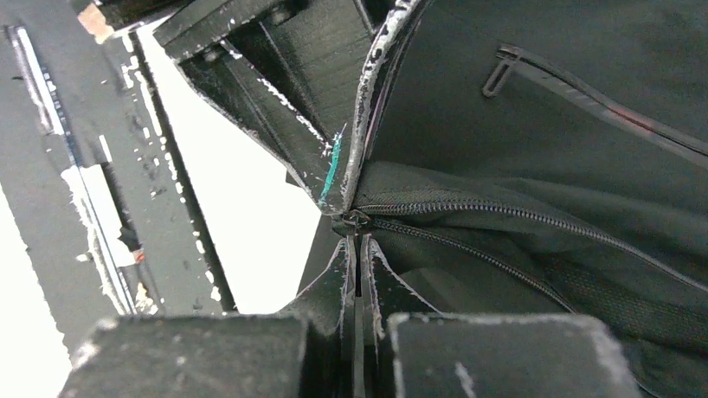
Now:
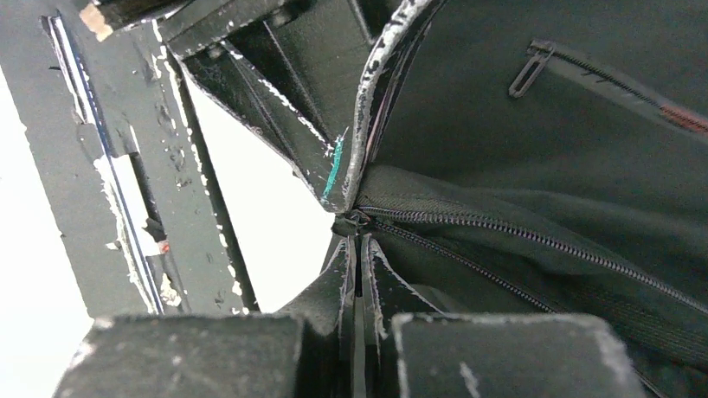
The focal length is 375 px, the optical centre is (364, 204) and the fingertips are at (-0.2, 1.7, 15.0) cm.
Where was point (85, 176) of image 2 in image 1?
[52, 188]
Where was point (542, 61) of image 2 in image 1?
[510, 65]
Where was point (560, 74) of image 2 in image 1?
[526, 77]
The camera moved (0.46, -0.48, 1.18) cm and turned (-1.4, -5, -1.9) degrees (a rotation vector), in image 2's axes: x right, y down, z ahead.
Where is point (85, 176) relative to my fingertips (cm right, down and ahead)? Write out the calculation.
Same point in image 1: (52, 188)
Lens distortion: small
Corrected for the turn = (52, 188) rotated by (1.4, 5, 1.9) degrees = (104, 171)
Parallax in x = 104 - 85 = 19 px
Pixels from centre = 104 - 364 = -260 px
Depth = (focal length * move right - pixels from centre * move ahead) / parallax = (375 * 0.46 - (-260) * 1.18) / 19 = (172.5 - (-306.8)) / 19 = 479.3 / 19 = 25.2 cm
Right of the camera ~ -19.0 cm
Down from the camera ~ -1.9 cm
From the fingertips = (right, down, depth) - fingertips = (-19.0, -1.9, 25.2) - (-0.2, 1.7, 15.0) = (-18.8, -3.6, 10.2) cm
Would closing now pinch that exact spot? no
